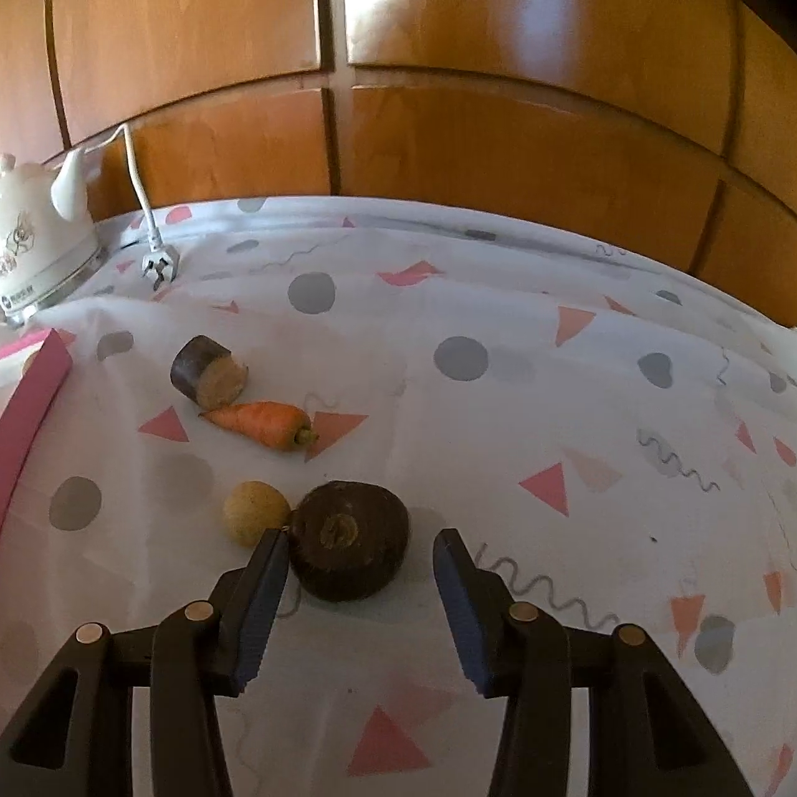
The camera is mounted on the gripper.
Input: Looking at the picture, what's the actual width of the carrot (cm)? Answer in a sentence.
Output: A gripper closing on the carrot needs an opening of about 1.8cm.
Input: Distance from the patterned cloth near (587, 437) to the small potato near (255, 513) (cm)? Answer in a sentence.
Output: The estimated distance from the patterned cloth to the small potato is 16.0cm.
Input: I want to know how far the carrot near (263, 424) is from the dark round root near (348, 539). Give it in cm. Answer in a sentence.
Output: The actual distance between the carrot and the dark round root is close to 6.6cm.
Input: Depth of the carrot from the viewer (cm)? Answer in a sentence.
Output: The z-distance from the camera to the carrot is 15.8cm.
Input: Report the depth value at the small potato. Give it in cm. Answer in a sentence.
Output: The distance between the lens and the small potato is 13.0cm.
